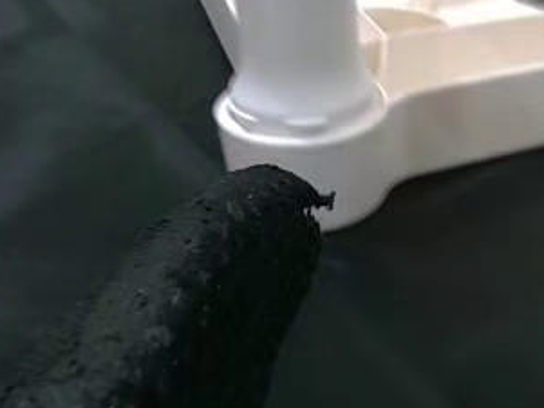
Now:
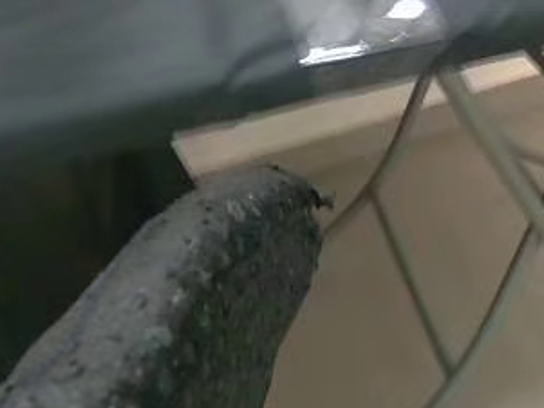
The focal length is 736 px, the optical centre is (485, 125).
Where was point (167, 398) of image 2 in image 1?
on the gripper
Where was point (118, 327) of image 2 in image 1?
on the gripper
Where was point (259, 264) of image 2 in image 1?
on the gripper
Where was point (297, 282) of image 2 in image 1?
on the gripper
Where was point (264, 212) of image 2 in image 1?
on the gripper
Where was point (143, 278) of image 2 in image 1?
on the gripper
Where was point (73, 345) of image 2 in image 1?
on the gripper
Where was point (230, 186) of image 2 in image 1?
on the gripper
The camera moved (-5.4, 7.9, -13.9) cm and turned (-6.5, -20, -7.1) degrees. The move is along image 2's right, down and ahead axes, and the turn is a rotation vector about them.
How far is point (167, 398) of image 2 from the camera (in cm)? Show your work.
Same point in image 1: it moves with the camera, so can't triangulate
Depth: about 6.3 cm
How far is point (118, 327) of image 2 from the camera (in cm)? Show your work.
Same point in image 1: it moves with the camera, so can't triangulate
Depth: about 6.3 cm
